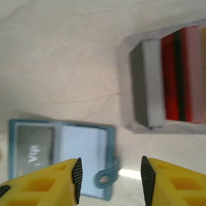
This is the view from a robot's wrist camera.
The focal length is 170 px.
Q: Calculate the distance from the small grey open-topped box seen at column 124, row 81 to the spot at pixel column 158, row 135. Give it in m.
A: Approximately 0.082m.
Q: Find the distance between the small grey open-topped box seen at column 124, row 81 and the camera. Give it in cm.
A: I'd say 22.3cm.
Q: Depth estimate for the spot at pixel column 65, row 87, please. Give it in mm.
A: I'd say 245mm.
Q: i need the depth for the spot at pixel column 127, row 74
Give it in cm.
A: Somewhere near 22.1cm.
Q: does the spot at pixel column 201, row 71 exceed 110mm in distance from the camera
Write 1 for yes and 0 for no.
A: 1
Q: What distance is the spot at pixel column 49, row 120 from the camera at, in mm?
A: The spot at pixel column 49, row 120 sits about 255mm away.
